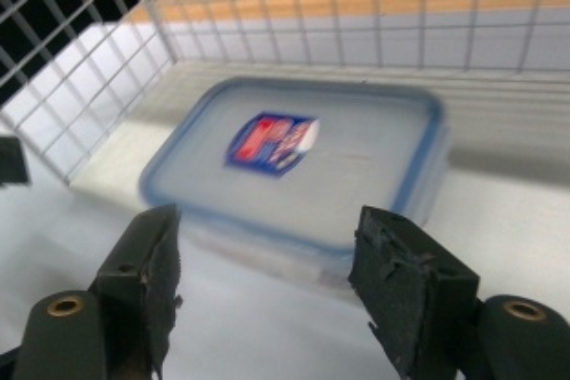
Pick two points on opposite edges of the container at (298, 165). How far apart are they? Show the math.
True size ≈ 10.1 cm
Edges: (259, 267), (325, 83)
Size in the image = √((325 − 259)² + (267 − 83)²) = 195 px
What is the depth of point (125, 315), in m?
0.070
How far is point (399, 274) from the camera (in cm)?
7.8
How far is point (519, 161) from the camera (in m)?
0.187
